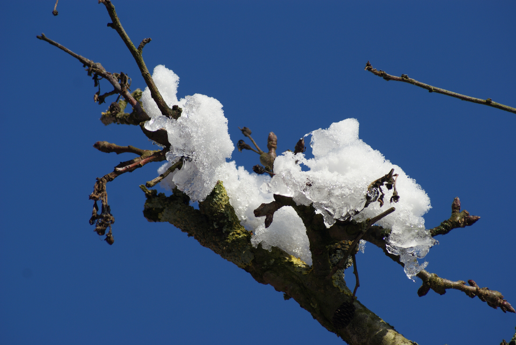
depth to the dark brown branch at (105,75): 21.1 centimeters.
